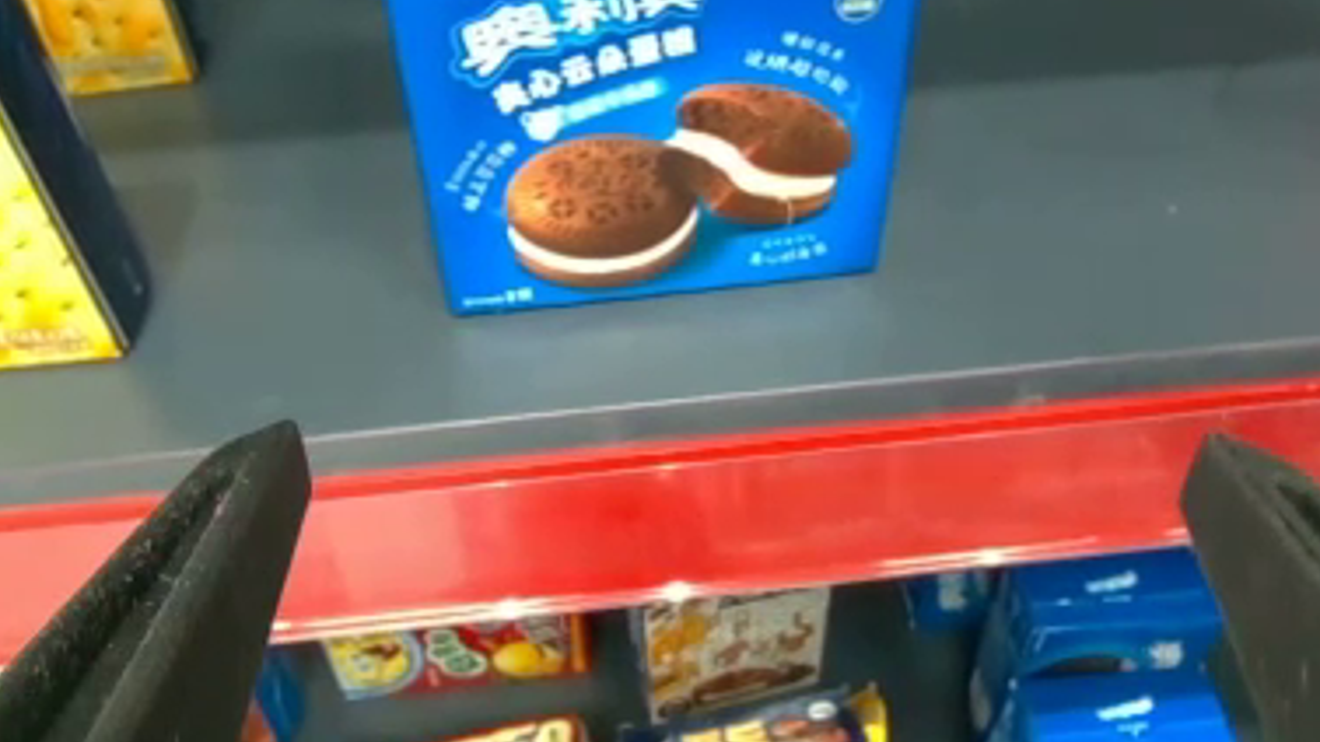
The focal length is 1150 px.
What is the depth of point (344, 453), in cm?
26.2
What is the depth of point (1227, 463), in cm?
11.6
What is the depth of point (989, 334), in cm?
27.8
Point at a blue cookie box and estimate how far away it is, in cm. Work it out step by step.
Location: (589, 5)
Opposite edges: (407, 101), (901, 101)
Span in pixels = 901 - 407 = 494 px
Physical span ≈ 10.7 cm
Distance = focal length · physical span / span in pixels = 1150 · 10.7 / 494 = 24.9 cm
